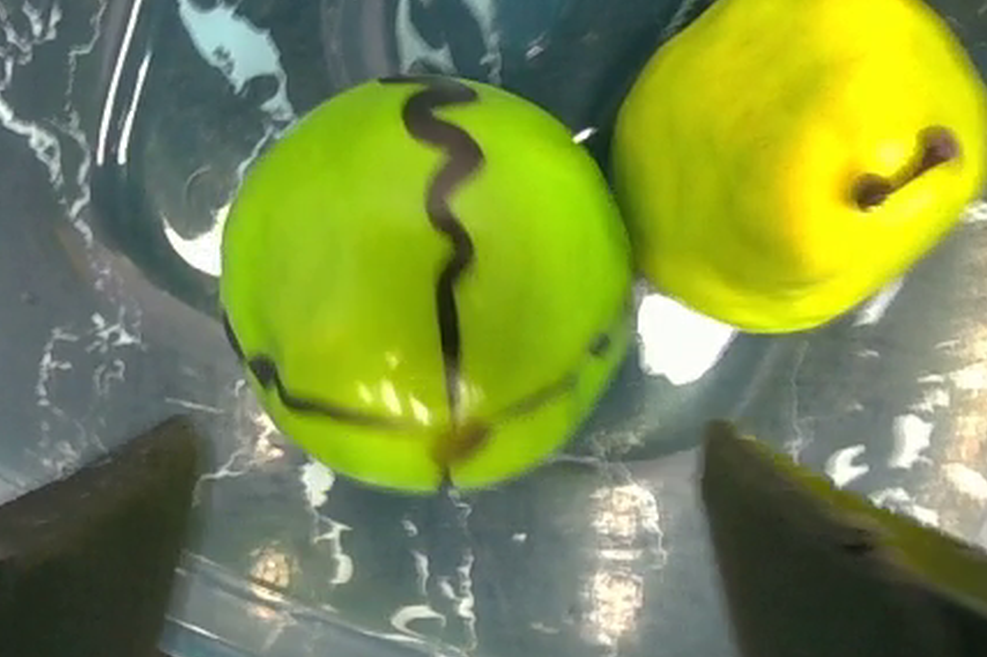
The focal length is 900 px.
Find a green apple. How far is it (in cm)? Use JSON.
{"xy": [807, 137], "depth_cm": 14.4}
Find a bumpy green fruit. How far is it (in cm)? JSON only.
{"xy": [426, 290], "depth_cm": 14.8}
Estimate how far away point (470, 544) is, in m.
0.24
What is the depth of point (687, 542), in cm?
24.3
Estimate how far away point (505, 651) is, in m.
0.25
